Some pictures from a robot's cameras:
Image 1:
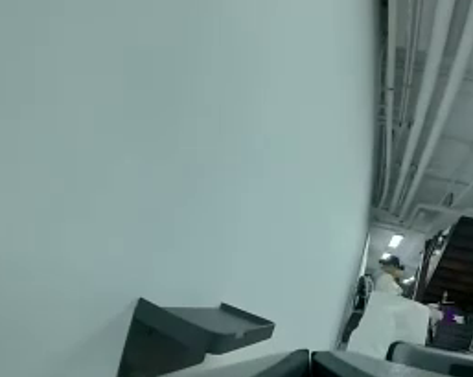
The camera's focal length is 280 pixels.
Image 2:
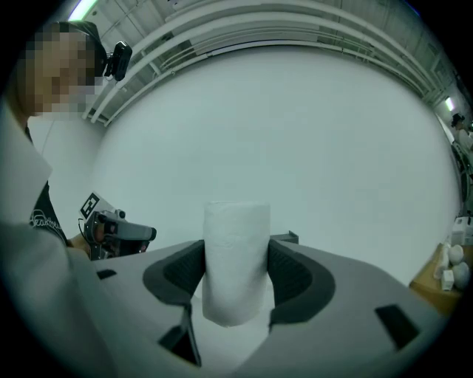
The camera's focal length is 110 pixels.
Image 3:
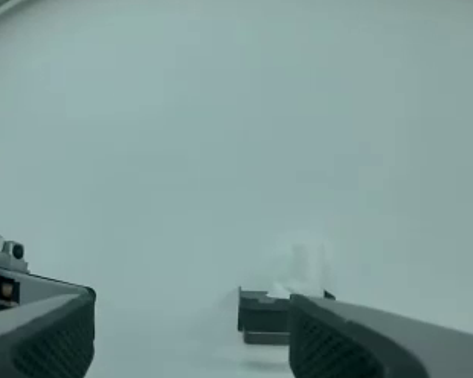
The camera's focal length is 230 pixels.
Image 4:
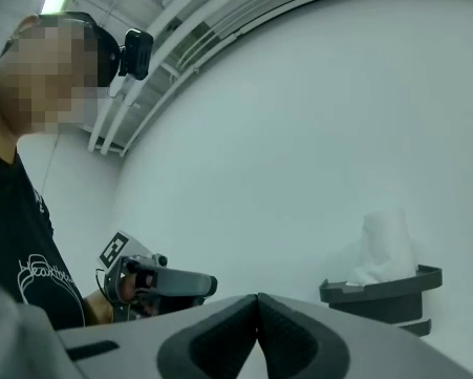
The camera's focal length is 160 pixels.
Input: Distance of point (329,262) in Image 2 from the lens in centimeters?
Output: 4.2 centimeters
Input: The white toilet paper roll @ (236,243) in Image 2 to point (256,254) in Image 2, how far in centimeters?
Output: 1.9 centimeters
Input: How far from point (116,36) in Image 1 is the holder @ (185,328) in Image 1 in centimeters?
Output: 24.5 centimeters
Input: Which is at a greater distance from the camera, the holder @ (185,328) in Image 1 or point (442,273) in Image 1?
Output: point (442,273) in Image 1
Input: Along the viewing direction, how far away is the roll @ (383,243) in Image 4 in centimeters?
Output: 16.4 centimeters
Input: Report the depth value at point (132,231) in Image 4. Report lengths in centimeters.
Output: 97.5 centimeters
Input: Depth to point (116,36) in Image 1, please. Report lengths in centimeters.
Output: 20.3 centimeters
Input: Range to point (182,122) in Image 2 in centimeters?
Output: 51.3 centimeters
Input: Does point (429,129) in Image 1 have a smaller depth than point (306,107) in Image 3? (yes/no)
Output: no
